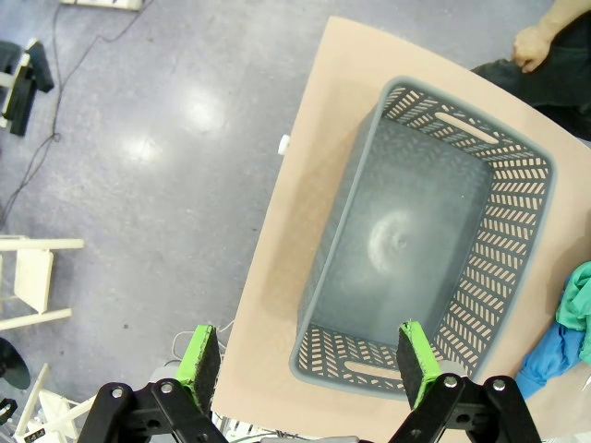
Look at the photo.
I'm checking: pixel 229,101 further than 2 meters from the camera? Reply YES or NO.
NO
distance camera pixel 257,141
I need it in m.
~1.24 meters
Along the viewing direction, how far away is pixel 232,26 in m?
~1.19 meters
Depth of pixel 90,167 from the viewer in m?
~1.25 meters
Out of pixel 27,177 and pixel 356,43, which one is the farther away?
pixel 27,177
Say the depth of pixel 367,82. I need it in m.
~0.39 meters
